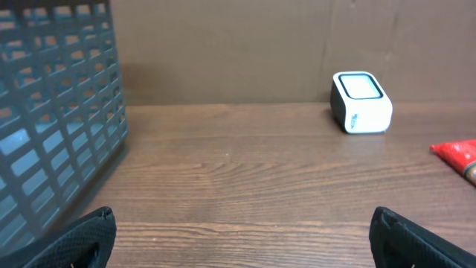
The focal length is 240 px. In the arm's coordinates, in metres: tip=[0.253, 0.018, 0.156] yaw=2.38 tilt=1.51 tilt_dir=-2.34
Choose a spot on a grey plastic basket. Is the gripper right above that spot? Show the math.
Grey plastic basket: pixel (63, 126)
Spot straight below the gripper: below the picture
Error right in the picture ~ -0.193 m
Error up in the picture ~ 0.167 m
Picture right, in the arm's axes = (cos(yaw), sin(yaw)) = (cos(2.38), sin(2.38)) = (-0.724, 0.690)
Picture up, in the arm's axes = (-sin(yaw), cos(yaw)) = (-0.690, -0.724)
Move = error right * picture right + error up * picture up = -0.193 * (-0.724, 0.690) + 0.167 * (-0.690, -0.724) = (0.025, -0.254) m
New position = tip + move = (0.253, 0.018) + (0.025, -0.254) = (0.278, -0.236) m
Distance to move = sqrt(0.025**2 + (-0.254)**2) = 0.255 m
Lined up (within 0.02 m)? 0.255 >= 0.02, so no
